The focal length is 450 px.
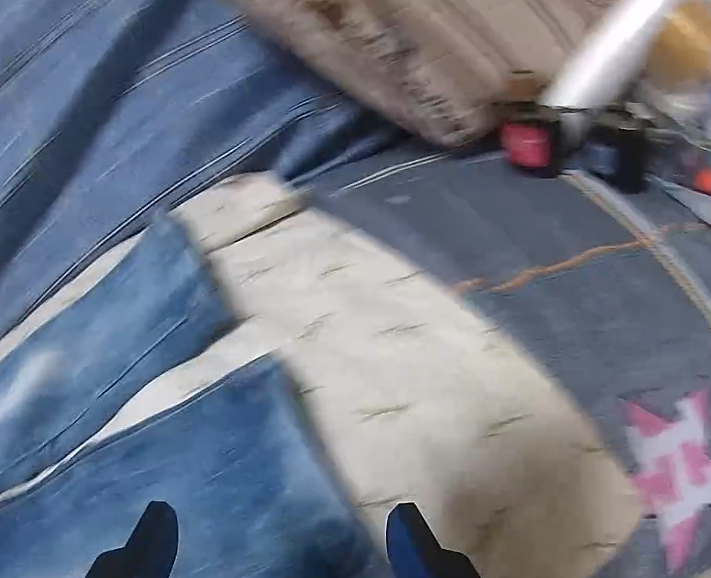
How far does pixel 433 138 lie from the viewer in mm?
389

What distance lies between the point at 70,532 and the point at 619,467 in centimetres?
27.7

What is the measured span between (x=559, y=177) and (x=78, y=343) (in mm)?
421

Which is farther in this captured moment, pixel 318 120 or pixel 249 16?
pixel 318 120

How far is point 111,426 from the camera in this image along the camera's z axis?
0.233m

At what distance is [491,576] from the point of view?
5.73 inches

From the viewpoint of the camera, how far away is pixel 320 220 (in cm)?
35.1

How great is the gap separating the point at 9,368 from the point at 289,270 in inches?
11.14

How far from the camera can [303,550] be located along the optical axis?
157 mm

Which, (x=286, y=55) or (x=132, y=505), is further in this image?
(x=286, y=55)

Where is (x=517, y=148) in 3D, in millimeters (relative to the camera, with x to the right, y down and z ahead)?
(139, -124, 350)

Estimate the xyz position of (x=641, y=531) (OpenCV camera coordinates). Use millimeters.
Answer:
(135, 95, 147)

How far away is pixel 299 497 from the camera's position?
0.562ft

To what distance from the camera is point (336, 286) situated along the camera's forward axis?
0.284 metres

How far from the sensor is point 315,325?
0.855ft

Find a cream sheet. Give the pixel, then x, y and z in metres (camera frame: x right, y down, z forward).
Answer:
[413, 374], at (0.029, 0.042, 0.219)

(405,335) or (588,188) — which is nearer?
(405,335)

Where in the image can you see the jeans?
(153,459)

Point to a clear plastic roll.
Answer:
(622,19)

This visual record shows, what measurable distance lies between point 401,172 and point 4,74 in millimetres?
465
